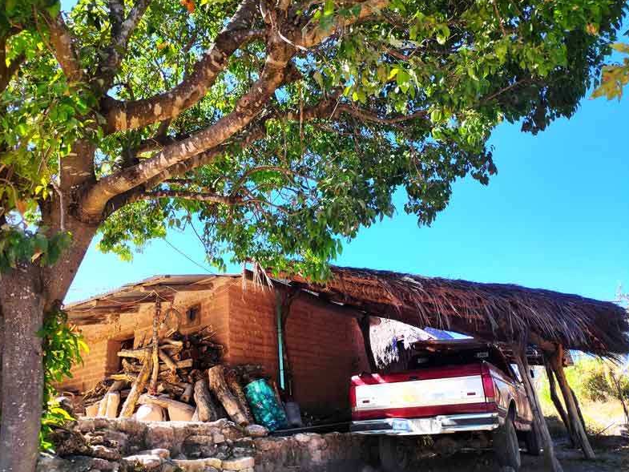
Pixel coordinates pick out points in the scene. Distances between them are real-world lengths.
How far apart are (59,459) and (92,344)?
8310 millimetres

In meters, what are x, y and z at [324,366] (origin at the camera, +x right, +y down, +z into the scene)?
(0.23, 2.89, 11.86)

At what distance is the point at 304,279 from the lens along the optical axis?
9.03 meters

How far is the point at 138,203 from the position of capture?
9245mm

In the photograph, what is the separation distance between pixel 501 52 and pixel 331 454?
6.25 meters

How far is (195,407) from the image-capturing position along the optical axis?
9148mm

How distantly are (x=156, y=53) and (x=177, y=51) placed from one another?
0.58 m

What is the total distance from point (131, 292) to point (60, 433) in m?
4.79

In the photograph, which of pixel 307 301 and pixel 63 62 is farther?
pixel 307 301

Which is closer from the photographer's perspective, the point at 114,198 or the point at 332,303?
the point at 114,198

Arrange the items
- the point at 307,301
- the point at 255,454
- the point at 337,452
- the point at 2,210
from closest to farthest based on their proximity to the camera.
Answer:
the point at 2,210 < the point at 255,454 < the point at 337,452 < the point at 307,301

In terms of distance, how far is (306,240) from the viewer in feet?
20.0

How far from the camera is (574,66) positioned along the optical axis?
22.7ft

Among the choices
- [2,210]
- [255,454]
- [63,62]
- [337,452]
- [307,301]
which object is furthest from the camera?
[307,301]

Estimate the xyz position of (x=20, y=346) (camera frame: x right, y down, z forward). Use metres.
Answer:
(-2.55, 0.96, 4.65)

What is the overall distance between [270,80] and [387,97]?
9.85 ft

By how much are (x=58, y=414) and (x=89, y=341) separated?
7.98 metres

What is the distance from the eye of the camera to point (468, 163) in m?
8.06

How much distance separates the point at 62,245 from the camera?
13.2 feet

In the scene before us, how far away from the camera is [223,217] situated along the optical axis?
8.44 metres

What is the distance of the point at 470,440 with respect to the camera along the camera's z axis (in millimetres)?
8454

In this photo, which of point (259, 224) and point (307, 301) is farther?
point (307, 301)

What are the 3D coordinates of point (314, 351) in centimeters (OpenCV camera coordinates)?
(0, 252, 1170)
